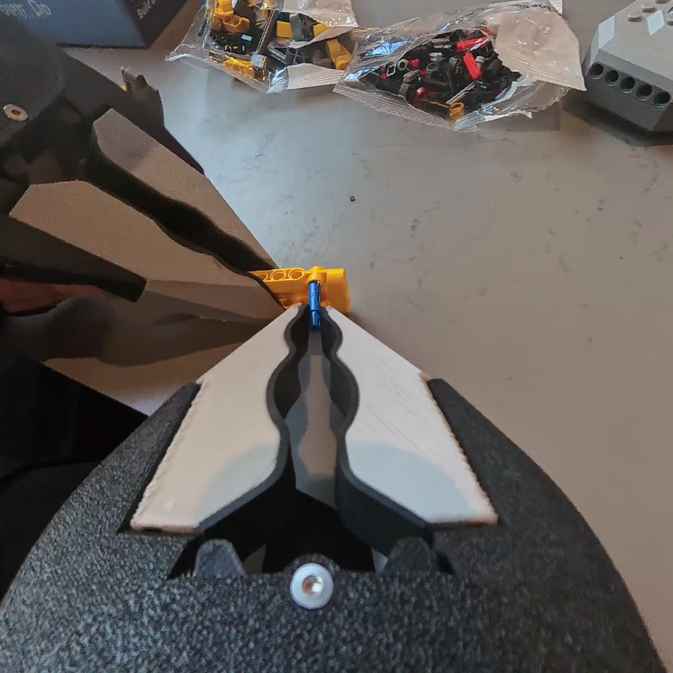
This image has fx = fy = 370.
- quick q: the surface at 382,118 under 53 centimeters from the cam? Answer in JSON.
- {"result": true}
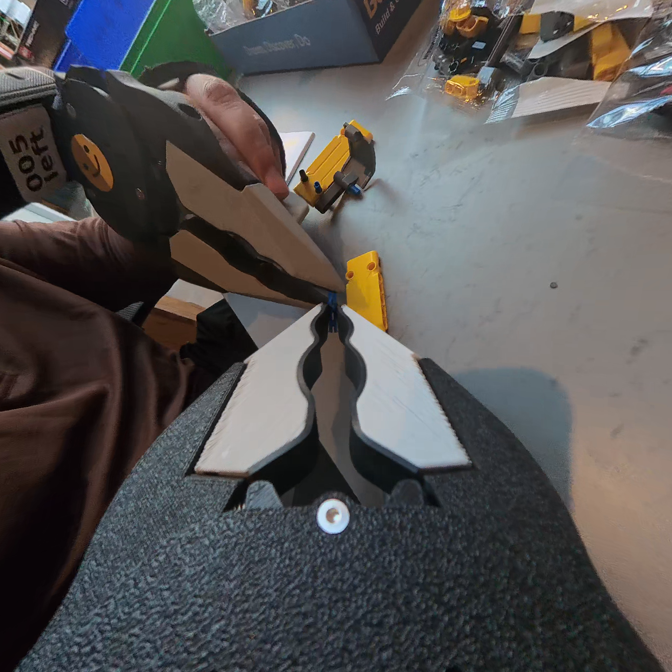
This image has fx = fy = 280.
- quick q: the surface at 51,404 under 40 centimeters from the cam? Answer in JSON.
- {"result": true}
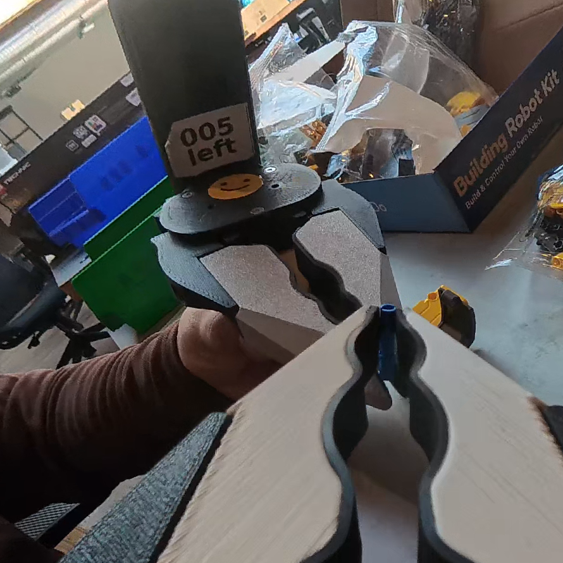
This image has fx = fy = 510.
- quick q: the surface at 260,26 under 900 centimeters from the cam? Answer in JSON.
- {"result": true}
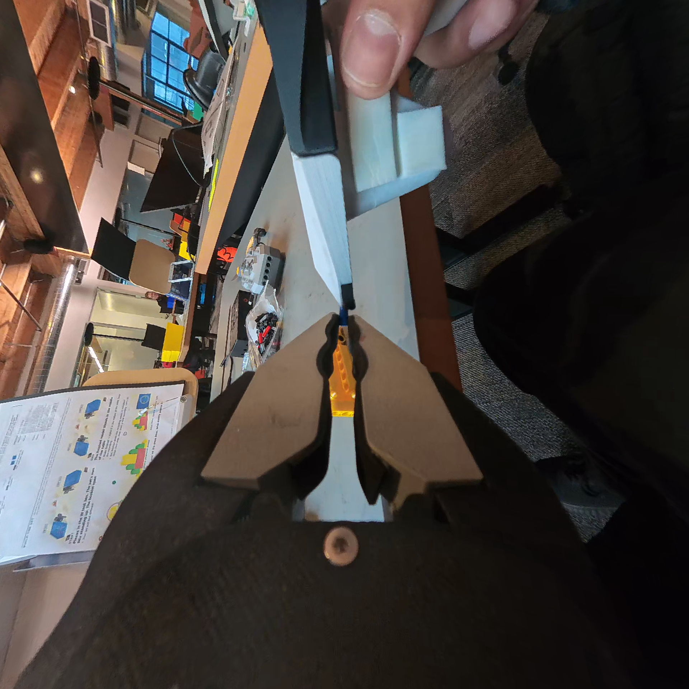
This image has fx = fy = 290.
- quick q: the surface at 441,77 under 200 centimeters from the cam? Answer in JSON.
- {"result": true}
